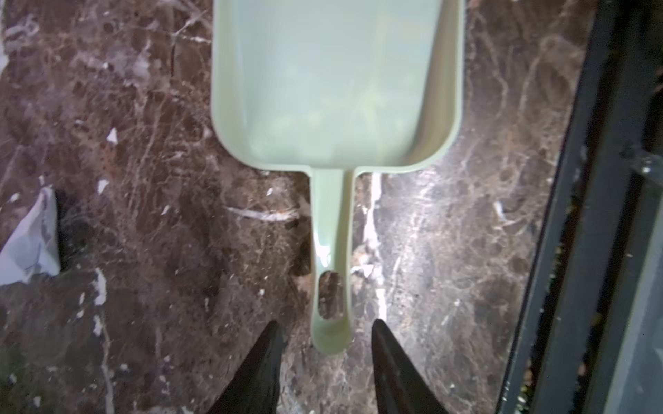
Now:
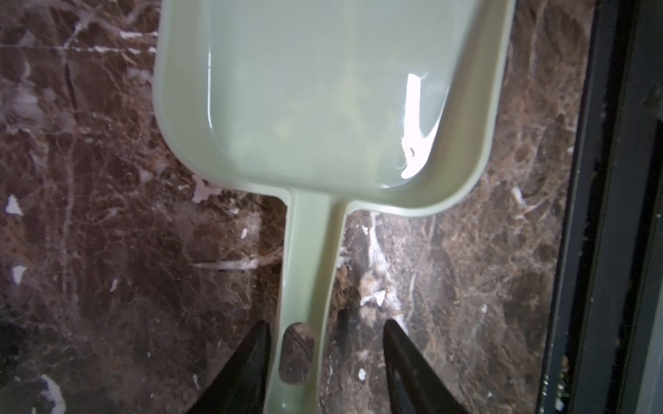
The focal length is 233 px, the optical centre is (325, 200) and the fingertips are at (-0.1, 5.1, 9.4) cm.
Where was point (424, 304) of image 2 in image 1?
[404, 285]
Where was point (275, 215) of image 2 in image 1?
[295, 182]
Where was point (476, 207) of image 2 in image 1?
[460, 211]
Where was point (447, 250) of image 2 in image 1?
[430, 243]
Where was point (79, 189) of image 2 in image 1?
[159, 133]
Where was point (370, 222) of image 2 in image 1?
[370, 204]
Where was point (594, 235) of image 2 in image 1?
[565, 261]
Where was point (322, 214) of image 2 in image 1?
[337, 188]
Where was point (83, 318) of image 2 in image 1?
[137, 230]
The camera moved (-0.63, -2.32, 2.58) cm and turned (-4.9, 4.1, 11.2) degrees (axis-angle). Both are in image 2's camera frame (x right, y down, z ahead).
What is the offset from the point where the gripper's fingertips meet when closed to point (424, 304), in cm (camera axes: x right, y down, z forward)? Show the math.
Same point in image 1: (404, 285)
Lens distortion: small
Corrected for the turn = (404, 285) rotated by (4.9, -4.1, -11.2) degrees = (397, 247)
Shift in y = 247 - 304 = -57 px
Pixels from centre = 247 - 200 = 47 px
Depth = (focal length * move down - pixels from centre * move ahead) / shift = (233 * (-2.32) - 47 * 2.58) / (-57) = (-540.56 - 121.26) / (-57) = -661.82 / (-57) = 11.6 cm
Right of the camera: about 5.0 cm
Down from the camera: about 4.9 cm
From the fingertips = (right, down, depth) - fingertips = (5.0, 4.9, 11.6) - (-0.1, 5.1, 9.4) = (5.1, -0.2, 2.2) cm
If I closed now, would that point be between the fingertips? no
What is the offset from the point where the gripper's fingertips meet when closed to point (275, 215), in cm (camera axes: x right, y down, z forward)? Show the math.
Same point in image 1: (295, 182)
Lens distortion: small
Corrected for the turn = (295, 182) rotated by (4.9, -4.1, -11.2) degrees = (273, 170)
Shift in y = 170 - 215 = -45 px
Pixels from centre = 170 - 200 = -30 px
Depth = (focal length * move down - pixels from centre * move ahead) / shift = (233 * (-2.32) - (-30) * 2.58) / (-45) = (-540.56 - (-77.4)) / (-45) = -463.16 / (-45) = 10.3 cm
Right of the camera = (x - centre x) * depth / focal length = (275 - 325) * 10.3 / 233 = -2.2 cm
Down from the camera = (y - centre y) * depth / focal length = (215 - 200) * 10.3 / 233 = 0.7 cm
From the fingertips = (right, down, depth) - fingertips = (-2.2, 0.7, 10.3) - (-0.1, 5.1, 9.4) = (-2.1, -4.4, 0.9) cm
If I closed now, would that point be between the fingertips? no
